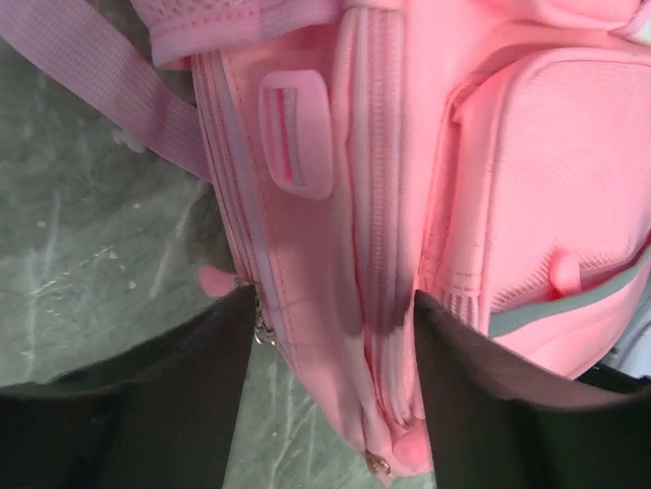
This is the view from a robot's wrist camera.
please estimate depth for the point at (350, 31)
The point at (350, 31) sits about 0.107 m away.
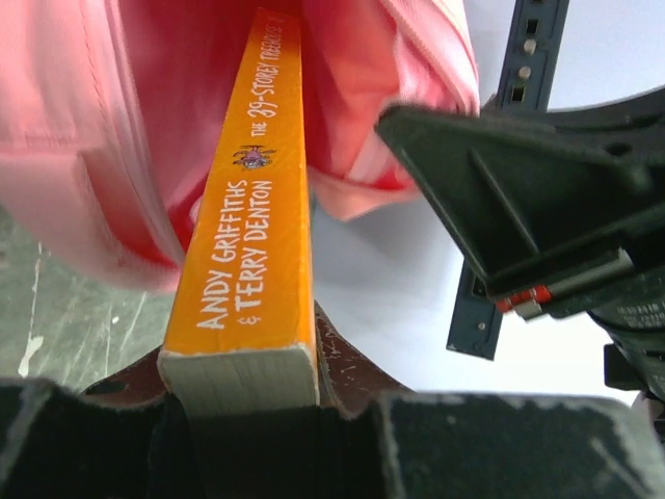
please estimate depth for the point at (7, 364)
The point at (7, 364) sits about 0.274 m away.
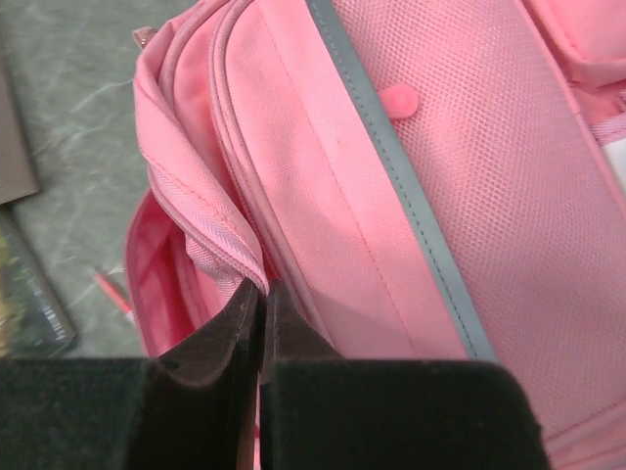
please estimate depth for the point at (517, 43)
The point at (517, 43) sits about 0.172 m away.
